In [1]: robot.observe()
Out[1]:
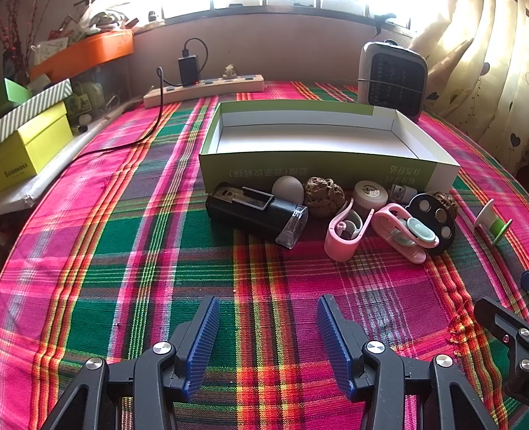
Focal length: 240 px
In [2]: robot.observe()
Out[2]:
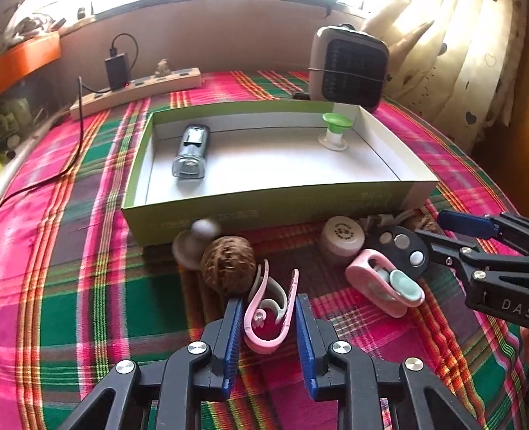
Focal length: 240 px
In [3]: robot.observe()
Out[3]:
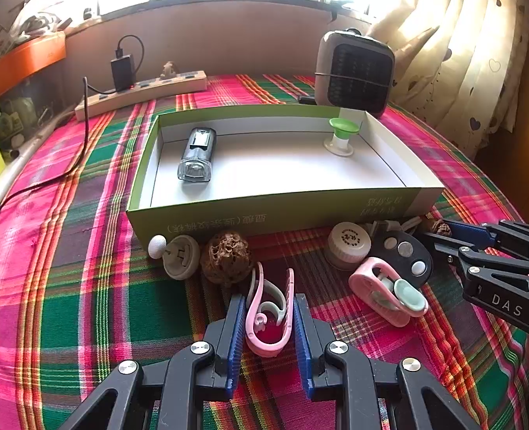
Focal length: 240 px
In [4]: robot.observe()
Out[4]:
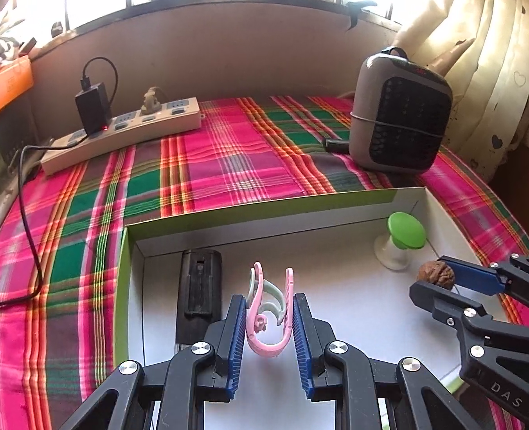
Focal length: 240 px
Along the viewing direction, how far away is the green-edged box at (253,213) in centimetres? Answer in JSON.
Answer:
{"value_cm": 15.6}
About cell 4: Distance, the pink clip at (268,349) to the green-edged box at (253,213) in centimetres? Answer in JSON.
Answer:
{"value_cm": 8.7}
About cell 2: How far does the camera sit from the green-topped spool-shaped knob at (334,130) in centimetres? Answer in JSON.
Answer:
{"value_cm": 23.2}
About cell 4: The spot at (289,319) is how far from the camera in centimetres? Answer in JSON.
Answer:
{"value_cm": 10.3}
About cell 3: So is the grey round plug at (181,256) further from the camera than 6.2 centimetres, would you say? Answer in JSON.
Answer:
{"value": true}
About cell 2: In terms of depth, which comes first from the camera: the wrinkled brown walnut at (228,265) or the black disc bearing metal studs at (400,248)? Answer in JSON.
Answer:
{"value": "wrinkled brown walnut"}
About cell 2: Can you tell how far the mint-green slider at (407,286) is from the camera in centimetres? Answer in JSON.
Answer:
{"value_cm": 11.3}
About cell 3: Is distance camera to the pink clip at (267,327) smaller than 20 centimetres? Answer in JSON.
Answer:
{"value": true}
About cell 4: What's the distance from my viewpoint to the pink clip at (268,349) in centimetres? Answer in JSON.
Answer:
{"value_cm": 9.3}
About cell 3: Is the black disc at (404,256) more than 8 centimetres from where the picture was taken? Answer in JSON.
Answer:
{"value": true}
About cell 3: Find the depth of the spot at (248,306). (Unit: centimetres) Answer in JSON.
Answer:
{"value_cm": 10.6}
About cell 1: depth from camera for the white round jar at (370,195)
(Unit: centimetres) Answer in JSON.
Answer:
{"value_cm": 16.2}
